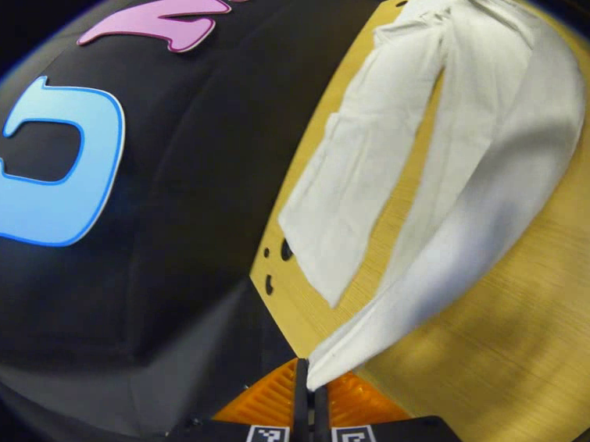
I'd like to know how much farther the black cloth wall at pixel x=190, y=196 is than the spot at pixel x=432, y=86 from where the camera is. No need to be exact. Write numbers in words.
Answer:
Seventeen centimetres.
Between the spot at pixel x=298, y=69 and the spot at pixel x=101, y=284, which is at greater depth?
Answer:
The spot at pixel x=298, y=69.
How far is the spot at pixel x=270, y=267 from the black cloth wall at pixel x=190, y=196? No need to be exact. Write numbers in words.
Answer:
Twenty-three centimetres.
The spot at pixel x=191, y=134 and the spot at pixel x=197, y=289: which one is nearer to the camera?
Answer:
The spot at pixel x=191, y=134.
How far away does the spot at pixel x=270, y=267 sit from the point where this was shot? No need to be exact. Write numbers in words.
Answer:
Fifty-one centimetres.
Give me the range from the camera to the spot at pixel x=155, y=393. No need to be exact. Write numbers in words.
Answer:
Thirty-eight centimetres.
